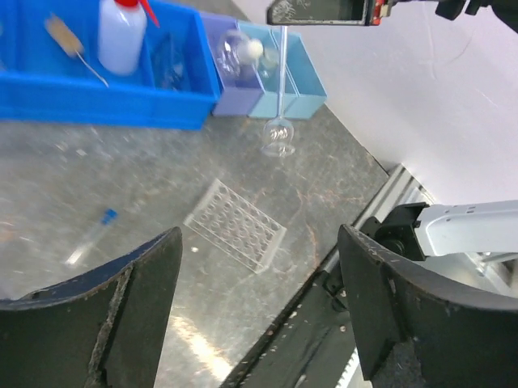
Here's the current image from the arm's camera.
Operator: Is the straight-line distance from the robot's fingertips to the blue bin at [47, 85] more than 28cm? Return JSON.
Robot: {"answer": true}
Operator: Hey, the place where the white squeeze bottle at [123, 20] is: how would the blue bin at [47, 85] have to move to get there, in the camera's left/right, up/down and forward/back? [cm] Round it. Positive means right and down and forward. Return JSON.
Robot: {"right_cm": 6, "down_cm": -11, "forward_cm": 6}
